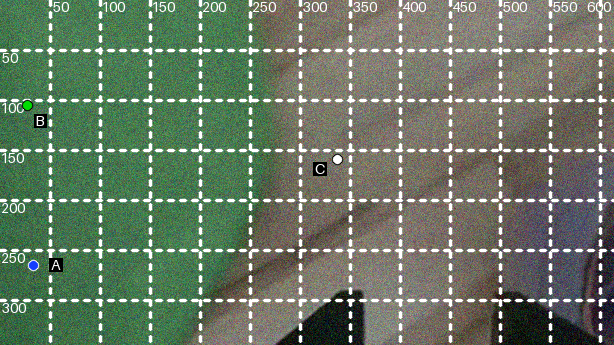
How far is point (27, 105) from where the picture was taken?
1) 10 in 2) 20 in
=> 1
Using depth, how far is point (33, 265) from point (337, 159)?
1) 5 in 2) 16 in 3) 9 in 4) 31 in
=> 1
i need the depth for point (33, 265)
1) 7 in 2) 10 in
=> 2
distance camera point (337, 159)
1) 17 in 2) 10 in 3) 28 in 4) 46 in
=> 2
